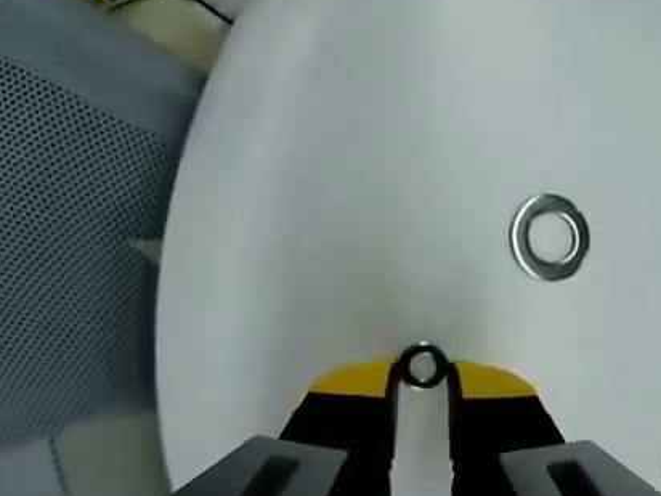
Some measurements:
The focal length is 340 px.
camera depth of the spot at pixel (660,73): 0.10 m
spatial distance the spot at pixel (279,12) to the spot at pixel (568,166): 0.18 m
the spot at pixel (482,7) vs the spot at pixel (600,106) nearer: The spot at pixel (600,106)
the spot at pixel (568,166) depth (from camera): 0.11 m
